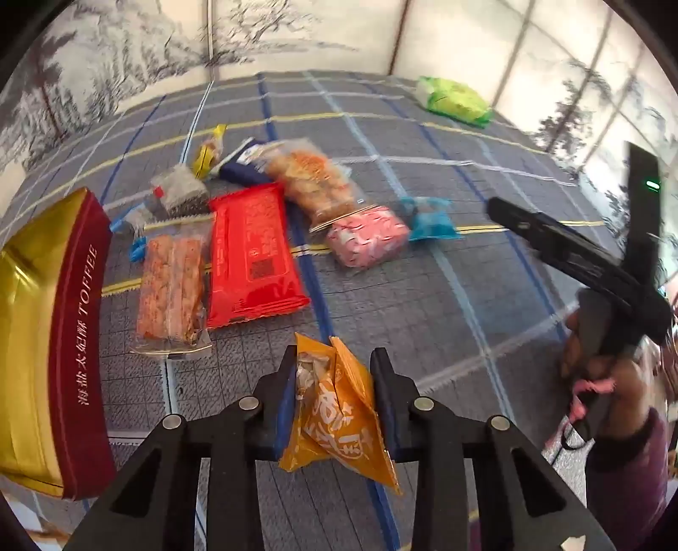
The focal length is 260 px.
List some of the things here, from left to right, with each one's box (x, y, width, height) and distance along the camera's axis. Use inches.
1. small blue packet: [129, 237, 18, 25]; 6.0 in
2. brown snack bag: [132, 215, 81, 144]; 5.0 in
3. yellow snack packet: [192, 124, 35, 56]; 7.5 in
4. red snack packet: [207, 184, 103, 144]; 5.8 in
5. small blue packet: [210, 137, 62, 49]; 7.9 in
6. clear orange snack packet: [253, 139, 117, 93]; 6.7 in
7. yellow snack packet: [279, 334, 122, 160]; 3.5 in
8. pink snack packet: [326, 206, 84, 63]; 6.3 in
9. small blue packet: [401, 196, 60, 46]; 7.3 in
10. green snack packet: [414, 77, 78, 51]; 13.2 in

